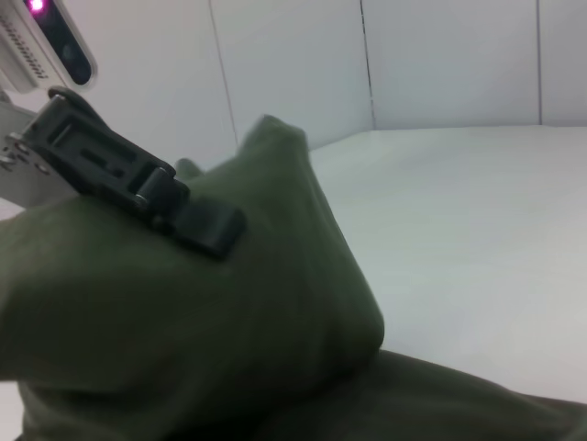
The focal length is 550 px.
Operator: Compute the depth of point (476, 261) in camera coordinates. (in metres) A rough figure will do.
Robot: about 0.49 m
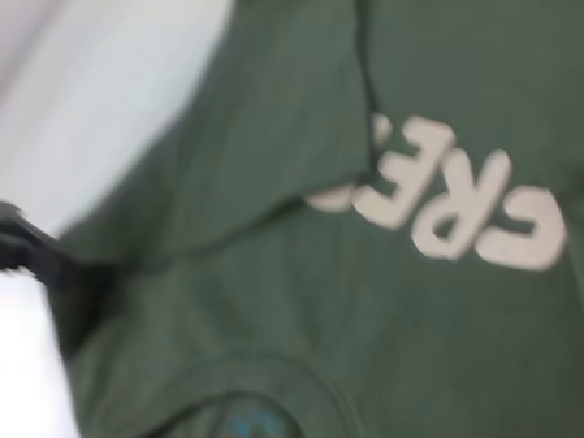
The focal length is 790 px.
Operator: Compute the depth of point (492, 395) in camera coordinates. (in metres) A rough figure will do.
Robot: about 0.28 m
